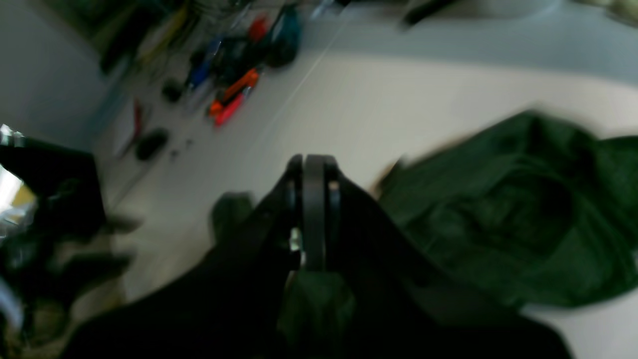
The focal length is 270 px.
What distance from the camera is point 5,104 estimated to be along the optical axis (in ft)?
3.592

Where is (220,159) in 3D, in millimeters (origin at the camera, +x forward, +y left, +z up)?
(501, 182, 37)

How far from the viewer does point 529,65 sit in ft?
0.902

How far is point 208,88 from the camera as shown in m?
0.647

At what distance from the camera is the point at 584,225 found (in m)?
0.191

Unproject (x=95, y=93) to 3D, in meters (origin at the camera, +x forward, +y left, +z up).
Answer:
(1.282, 1.062, 0.410)

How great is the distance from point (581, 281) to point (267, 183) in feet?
1.133

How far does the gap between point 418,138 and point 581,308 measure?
194mm

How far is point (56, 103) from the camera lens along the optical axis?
1.200 metres

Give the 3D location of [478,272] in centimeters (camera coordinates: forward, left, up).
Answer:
(20.9, -12.2, -7.1)

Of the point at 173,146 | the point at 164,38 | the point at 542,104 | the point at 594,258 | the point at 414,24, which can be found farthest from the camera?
the point at 164,38

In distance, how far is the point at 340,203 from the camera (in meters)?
0.093

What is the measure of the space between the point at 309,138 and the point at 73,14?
1.438m

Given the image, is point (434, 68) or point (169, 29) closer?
point (434, 68)

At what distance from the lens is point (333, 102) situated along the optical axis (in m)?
0.407

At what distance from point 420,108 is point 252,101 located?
0.327m

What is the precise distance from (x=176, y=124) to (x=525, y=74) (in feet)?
2.215

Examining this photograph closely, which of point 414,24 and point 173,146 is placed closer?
point 414,24

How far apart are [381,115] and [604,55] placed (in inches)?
8.29

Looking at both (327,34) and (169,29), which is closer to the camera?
(327,34)

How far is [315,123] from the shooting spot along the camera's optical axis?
0.407 metres

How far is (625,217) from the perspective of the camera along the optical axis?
189 millimetres

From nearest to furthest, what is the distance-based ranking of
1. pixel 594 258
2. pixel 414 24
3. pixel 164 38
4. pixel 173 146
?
pixel 594 258 → pixel 414 24 → pixel 173 146 → pixel 164 38
